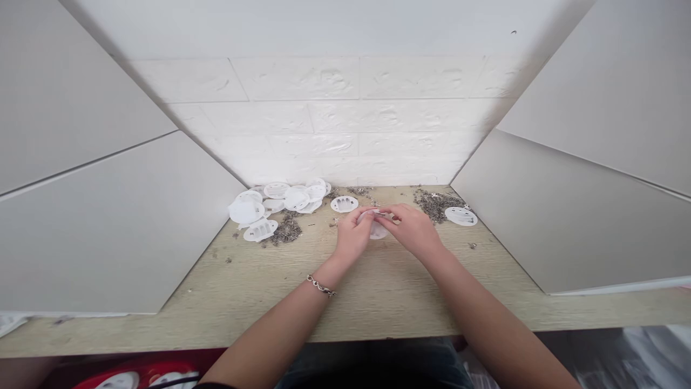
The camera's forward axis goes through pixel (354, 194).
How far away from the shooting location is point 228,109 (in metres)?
0.32

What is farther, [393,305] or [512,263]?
[512,263]

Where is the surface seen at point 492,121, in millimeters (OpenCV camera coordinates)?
(290, -204, 358)

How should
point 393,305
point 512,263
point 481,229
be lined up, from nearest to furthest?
point 393,305
point 512,263
point 481,229

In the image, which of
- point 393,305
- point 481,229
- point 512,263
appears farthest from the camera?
point 481,229

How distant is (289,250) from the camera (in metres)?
0.34

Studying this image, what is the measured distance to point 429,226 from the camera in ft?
0.81

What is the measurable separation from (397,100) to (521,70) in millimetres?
204

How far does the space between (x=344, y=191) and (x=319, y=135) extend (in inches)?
8.10

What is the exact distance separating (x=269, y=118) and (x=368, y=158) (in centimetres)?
23.3

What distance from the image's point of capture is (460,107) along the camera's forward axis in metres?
0.33

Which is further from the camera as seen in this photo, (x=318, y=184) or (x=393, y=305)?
(x=318, y=184)

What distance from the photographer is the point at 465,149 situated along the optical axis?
16.23 inches

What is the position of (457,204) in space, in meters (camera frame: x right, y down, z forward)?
(0.265, 0.036, 0.441)

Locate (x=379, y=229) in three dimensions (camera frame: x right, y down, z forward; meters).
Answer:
(0.045, 0.087, 0.312)

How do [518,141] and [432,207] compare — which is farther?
[432,207]

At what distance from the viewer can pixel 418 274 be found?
0.30 meters

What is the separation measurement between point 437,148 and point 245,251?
0.52 metres

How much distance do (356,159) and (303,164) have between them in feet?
0.45

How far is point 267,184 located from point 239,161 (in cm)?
10.2

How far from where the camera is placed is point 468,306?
211 mm

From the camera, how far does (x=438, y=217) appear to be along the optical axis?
40.3 cm

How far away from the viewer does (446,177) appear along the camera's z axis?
0.49m
